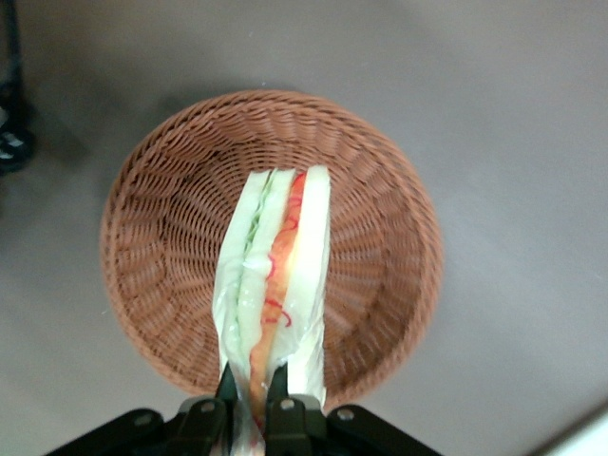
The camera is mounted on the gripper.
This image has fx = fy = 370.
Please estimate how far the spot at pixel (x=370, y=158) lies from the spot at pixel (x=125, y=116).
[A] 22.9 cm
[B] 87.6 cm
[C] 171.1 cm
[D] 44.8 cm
A
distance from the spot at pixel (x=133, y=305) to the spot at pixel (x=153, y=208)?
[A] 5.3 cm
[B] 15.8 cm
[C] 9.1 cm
C
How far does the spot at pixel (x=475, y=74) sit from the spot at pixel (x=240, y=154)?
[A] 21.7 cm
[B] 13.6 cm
A
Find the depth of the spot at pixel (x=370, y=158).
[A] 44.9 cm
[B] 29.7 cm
B
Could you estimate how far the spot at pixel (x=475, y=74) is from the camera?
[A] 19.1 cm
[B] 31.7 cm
B
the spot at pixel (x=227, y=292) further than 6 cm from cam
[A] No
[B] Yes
B
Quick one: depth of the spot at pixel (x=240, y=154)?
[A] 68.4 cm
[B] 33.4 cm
B
